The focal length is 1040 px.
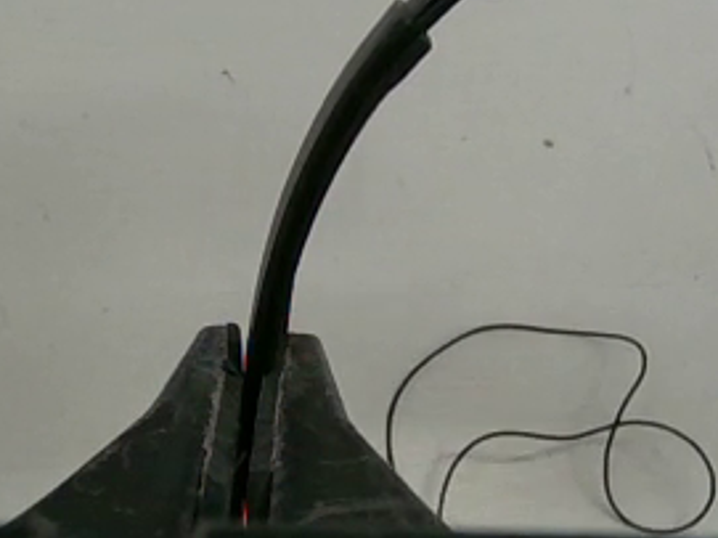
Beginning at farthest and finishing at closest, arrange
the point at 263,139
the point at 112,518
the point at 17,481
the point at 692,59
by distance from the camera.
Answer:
the point at 692,59
the point at 263,139
the point at 17,481
the point at 112,518

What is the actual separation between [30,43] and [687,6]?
0.44 m

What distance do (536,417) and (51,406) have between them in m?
0.27

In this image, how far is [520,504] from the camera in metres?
0.59

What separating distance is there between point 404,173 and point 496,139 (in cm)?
6.7

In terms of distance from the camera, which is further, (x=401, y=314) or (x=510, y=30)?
(x=510, y=30)

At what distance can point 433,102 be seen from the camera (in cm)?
65.5

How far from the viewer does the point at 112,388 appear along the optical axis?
55.6cm

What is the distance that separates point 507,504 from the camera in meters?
0.58

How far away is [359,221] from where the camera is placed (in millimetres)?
619

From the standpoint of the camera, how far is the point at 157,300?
0.58 m

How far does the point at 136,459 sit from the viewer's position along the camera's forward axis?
96 millimetres

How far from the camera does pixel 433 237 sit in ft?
2.06

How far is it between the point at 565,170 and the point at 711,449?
18.8cm

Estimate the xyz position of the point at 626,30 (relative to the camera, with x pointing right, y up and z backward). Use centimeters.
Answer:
(18.0, 16.1, -70.6)

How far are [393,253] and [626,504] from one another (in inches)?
7.66

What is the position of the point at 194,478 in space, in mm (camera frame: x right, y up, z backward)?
(-15, -18, -92)

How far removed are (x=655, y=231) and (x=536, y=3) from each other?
0.17 m

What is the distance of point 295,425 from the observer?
4.15 inches

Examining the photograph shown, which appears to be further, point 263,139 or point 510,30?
point 510,30

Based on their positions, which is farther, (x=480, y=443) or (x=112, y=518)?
(x=480, y=443)

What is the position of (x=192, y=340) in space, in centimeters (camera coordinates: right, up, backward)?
(-9.3, -3.9, -57.4)

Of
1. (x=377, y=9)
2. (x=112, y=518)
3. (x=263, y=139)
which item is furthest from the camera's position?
(x=377, y=9)
